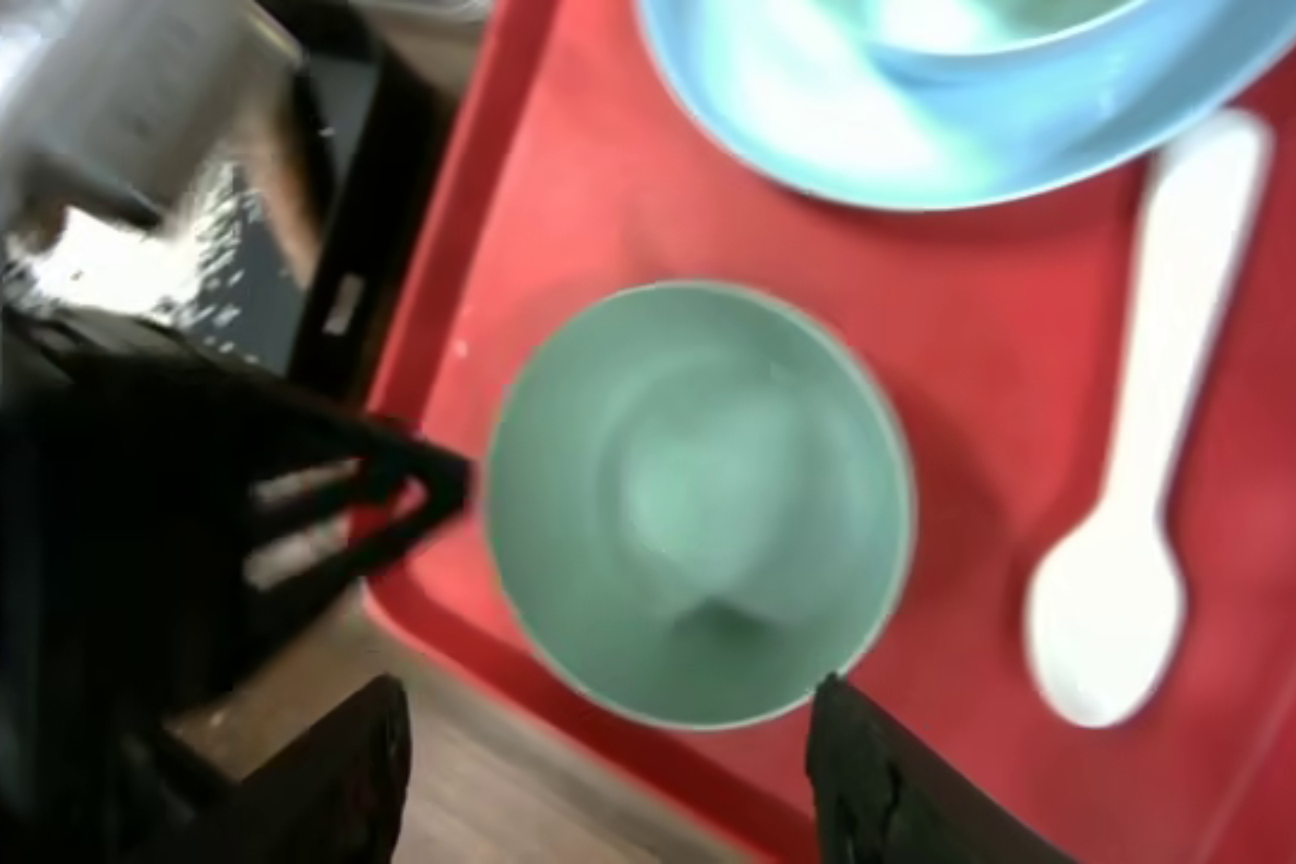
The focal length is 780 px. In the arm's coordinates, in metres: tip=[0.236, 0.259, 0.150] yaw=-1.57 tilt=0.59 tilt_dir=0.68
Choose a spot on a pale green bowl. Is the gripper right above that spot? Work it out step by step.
Pale green bowl: at (704, 493)
Where the gripper would land: (804, 555)
Offset right in the picture ≈ -0.032 m
Offset up in the picture ≈ 0.018 m
Picture right, in the arm's axes = (cos(yaw), sin(yaw)) = (cos(-1.57), sin(-1.57)) = (0.001, -1.000)
Picture up, in the arm's axes = (-sin(yaw), cos(yaw)) = (1.000, 0.001)
Move = offset right × picture right + offset up × picture up = -0.032 × (0.001, -1.000) + 0.018 × (1.000, 0.001) = (0.018, 0.032) m
Goal = tip + move = (0.236, 0.259) + (0.018, 0.032) = (0.254, 0.291) m
Length of the move = √(0.018² + 0.032²) = 0.037 m
Lined up (within 0.02 m)? 0.037 ≥ 0.02, so no
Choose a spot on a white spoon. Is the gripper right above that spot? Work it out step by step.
White spoon: at (1134, 514)
Where the gripper would land: (804, 555)
Offset right in the picture ≈ 0.084 m
Offset up in the picture ≈ 0.016 m
Picture right, in the arm's axes = (cos(yaw), sin(yaw)) = (cos(-1.57), sin(-1.57)) = (0.001, -1.000)
Picture up, in the arm's axes = (-sin(yaw), cos(yaw)) = (1.000, 0.001)
Move = offset right × picture right + offset up × picture up = 0.084 × (0.001, -1.000) + 0.016 × (1.000, 0.001) = (0.016, -0.084) m
Goal = tip + move = (0.236, 0.259) + (0.016, -0.084) = (0.252, 0.175) m
Length of the move = √(0.016² + (-0.084)²) = 0.086 m
Lined up (within 0.02 m)? 0.086 ≥ 0.02, so no
